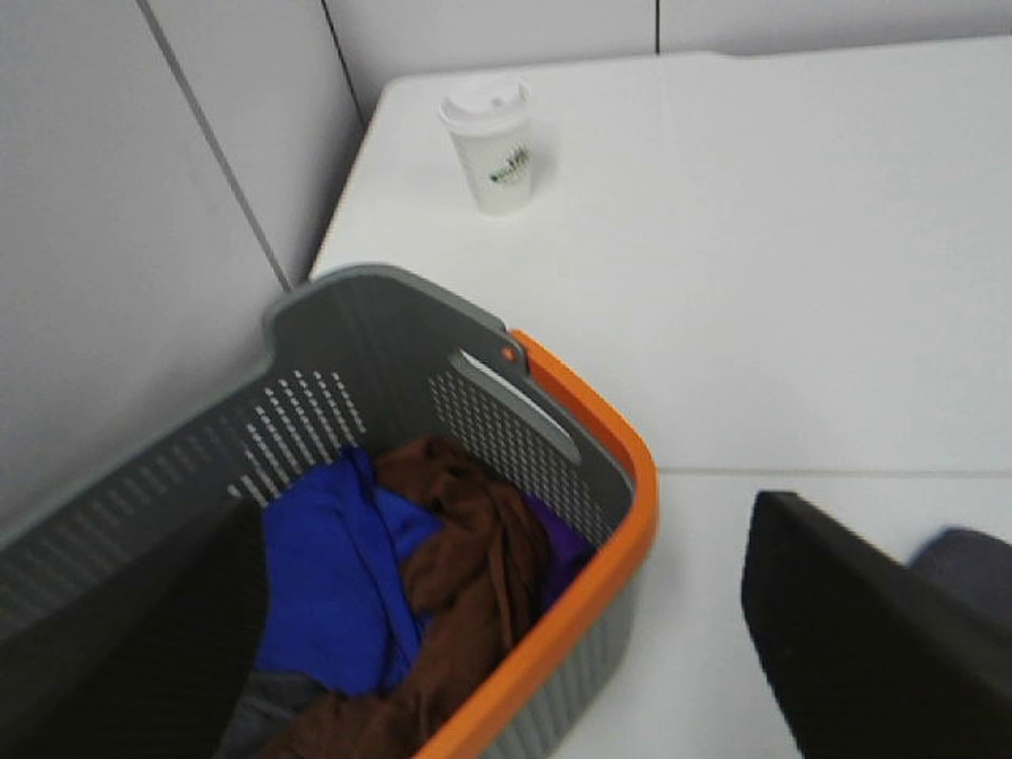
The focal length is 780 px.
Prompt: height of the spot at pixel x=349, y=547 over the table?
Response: 6.8 cm

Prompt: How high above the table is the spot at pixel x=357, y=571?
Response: 6.6 cm

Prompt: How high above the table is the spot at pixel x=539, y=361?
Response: 19.5 cm

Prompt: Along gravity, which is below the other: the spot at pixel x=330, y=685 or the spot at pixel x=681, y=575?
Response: The spot at pixel x=681, y=575

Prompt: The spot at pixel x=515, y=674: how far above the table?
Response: 19.3 cm

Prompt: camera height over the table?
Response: 49.9 cm

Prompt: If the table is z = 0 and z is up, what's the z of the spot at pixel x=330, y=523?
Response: 7.3 cm

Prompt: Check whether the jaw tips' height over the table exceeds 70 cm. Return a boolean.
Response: False

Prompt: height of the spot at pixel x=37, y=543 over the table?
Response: 14.6 cm

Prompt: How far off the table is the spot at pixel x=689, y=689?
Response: 0.0 cm

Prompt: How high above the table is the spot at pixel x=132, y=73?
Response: 25.9 cm

